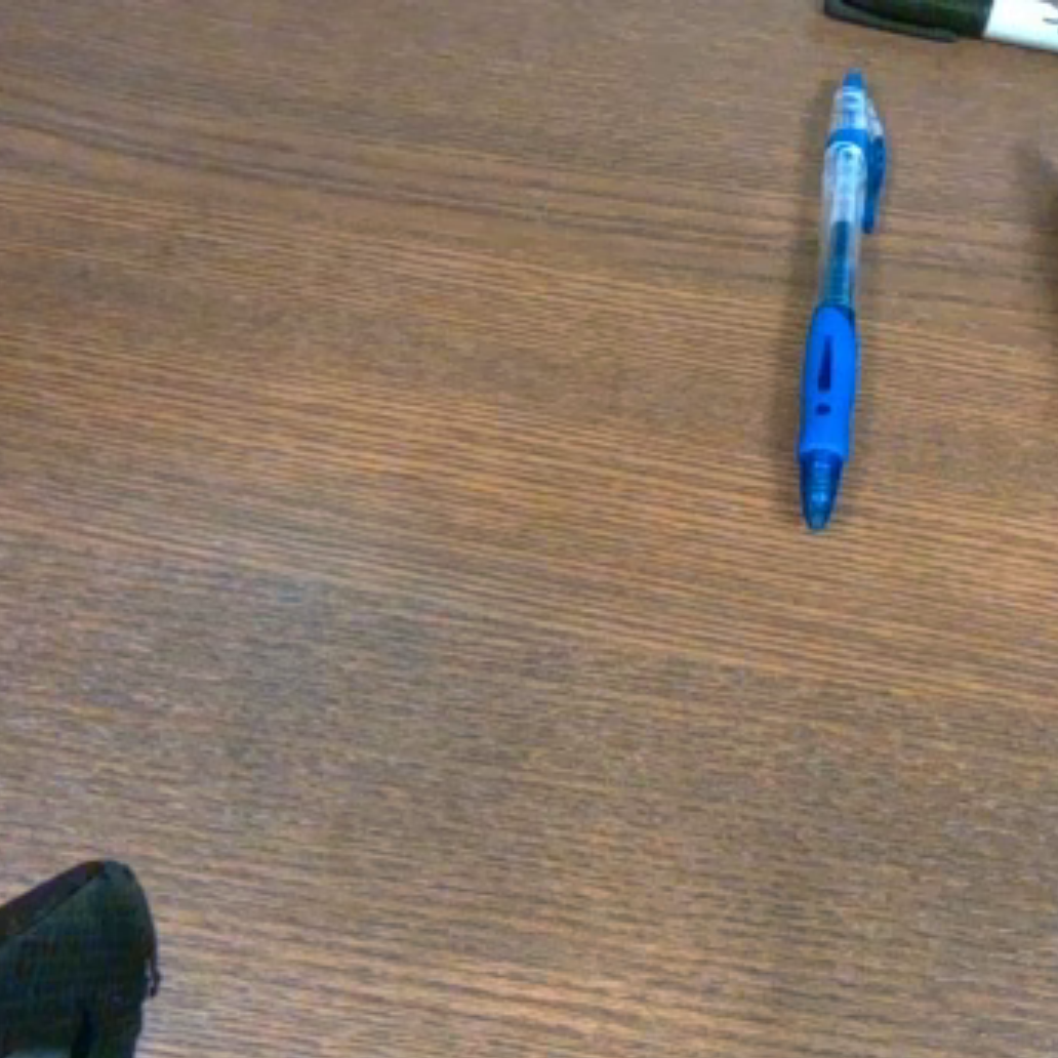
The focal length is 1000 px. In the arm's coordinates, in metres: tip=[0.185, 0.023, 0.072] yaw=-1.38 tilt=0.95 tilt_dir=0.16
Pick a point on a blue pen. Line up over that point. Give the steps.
Blue pen: at (853, 152)
Going straight down, the gripper lands at: (621, 988)
Offset right in the picture ~ 0.056 m
Offset up in the picture ~ 0.197 m
Picture right, in the arm's axes = (cos(yaw), sin(yaw)) = (cos(-1.38), sin(-1.38)) = (0.190, -0.982)
Picture up, in the arm's axes = (-sin(yaw), cos(yaw)) = (0.982, 0.190)
Move = offset right * picture right + offset up * picture up = 0.056 * (0.190, -0.982) + 0.197 * (0.982, 0.190) = (0.204, -0.018) m
New position = tip + move = (0.185, 0.023) + (0.204, -0.018) = (0.389, 0.005) m
Length of the move = sqrt(0.204**2 + (-0.018)**2) = 0.205 m
Lined up already (within 0.02 m)? 0.205 >= 0.02, so no
